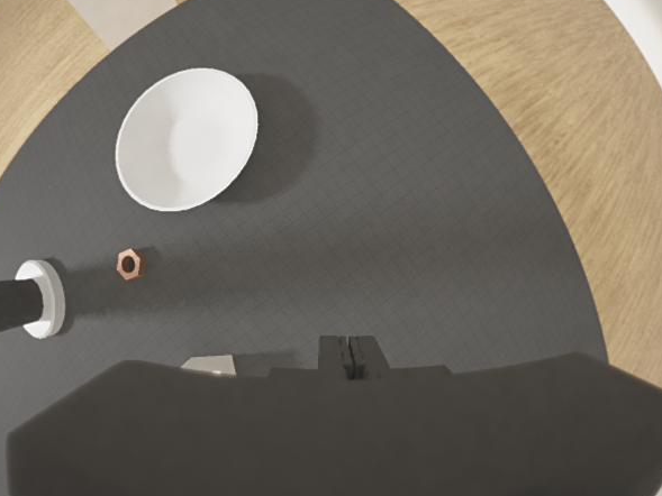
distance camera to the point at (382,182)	261 mm.
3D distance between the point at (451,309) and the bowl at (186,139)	305 mm.
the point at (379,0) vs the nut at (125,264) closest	The nut at (125,264).
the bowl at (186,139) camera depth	239 mm.
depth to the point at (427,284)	262 mm.
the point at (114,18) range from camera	604 mm.
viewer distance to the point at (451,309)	264 mm.
